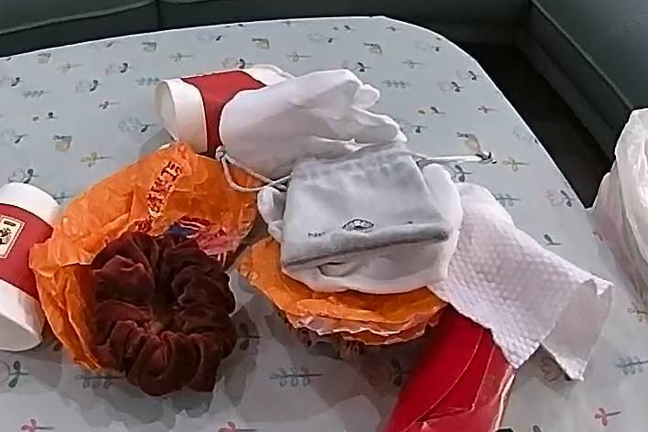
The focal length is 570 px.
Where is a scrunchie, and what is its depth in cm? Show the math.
Position in the image: (163, 312)
Edges: (90, 319), (234, 303)
Span in pixels = √((234 − 90)² + (319 − 303)²) = 145 px
Actual span ≈ 6.9 cm
Depth = focal length × actual span ÷ span in pixels = 570 × 6.9 ÷ 145 = 27.1 cm
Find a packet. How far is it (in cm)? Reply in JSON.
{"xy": [447, 405], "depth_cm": 23.9}
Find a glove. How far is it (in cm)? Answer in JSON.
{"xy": [305, 120], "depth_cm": 30.8}
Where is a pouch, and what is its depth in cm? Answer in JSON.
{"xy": [360, 216], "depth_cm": 27.0}
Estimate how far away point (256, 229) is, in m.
0.332
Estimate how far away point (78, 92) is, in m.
0.421
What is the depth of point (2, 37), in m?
0.777
